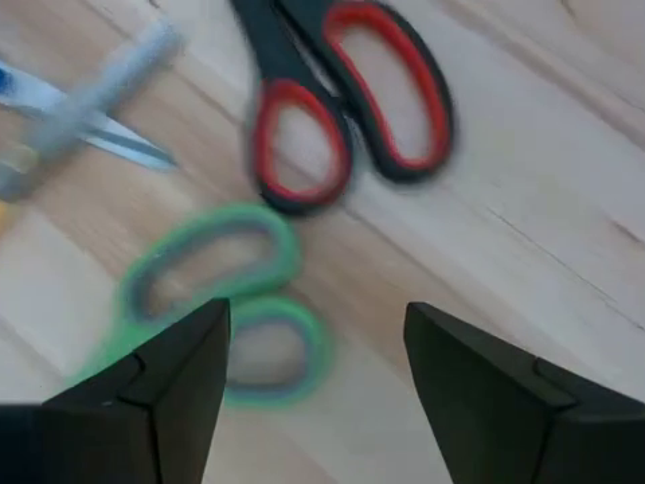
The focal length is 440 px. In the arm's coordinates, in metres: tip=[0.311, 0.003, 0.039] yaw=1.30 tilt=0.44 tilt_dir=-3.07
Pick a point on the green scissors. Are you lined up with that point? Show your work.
Green scissors: pixel (258, 309)
Where the gripper would land: (329, 302)
Offset right in the image ≈ -0.026 m
Offset up in the image ≈ -0.002 m
Image right, in the arm's axes = (cos(yaw), sin(yaw)) = (cos(1.30), sin(1.30)) = (0.267, 0.964)
Image up, in the arm's axes = (-sin(yaw), cos(yaw)) = (-0.964, 0.267)
Move = offset right × image right + offset up × image up = -0.026 × (0.267, 0.964) + (-0.002) × (-0.964, 0.267) = (-0.005, -0.026) m
Target = tip + move = (0.311, 0.003) + (-0.005, -0.026) = (0.306, -0.023) m
Distance to move = √((-0.005)² + (-0.026)²) = 0.026 m
Lined up (within 0.02 m)? 0.026 ≥ 0.02, so no
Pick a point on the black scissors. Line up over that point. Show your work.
Black scissors: pixel (319, 19)
Where the gripper would land: (329, 302)
Offset right in the image ≈ -0.002 m
Offset up in the image ≈ 0.102 m
Image right, in the arm's axes = (cos(yaw), sin(yaw)) = (cos(1.30), sin(1.30)) = (0.267, 0.964)
Image up, in the arm's axes = (-sin(yaw), cos(yaw)) = (-0.964, 0.267)
Move = offset right × image right + offset up × image up = -0.002 × (0.267, 0.964) + 0.102 × (-0.964, 0.267) = (-0.099, 0.025) m
Target = tip + move = (0.311, 0.003) + (-0.099, 0.025) = (0.212, 0.028) m
Distance to move = √((-0.099)² + 0.025²) = 0.102 m
Lined up already (within 0.02 m)? 0.102 ≥ 0.02, so no
